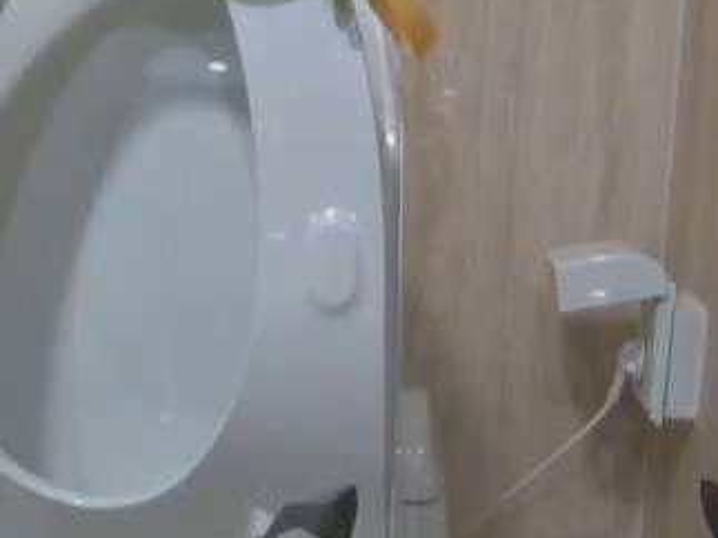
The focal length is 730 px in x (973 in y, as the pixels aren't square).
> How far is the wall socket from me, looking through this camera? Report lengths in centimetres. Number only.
67.6
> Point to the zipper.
Can't see any zipper
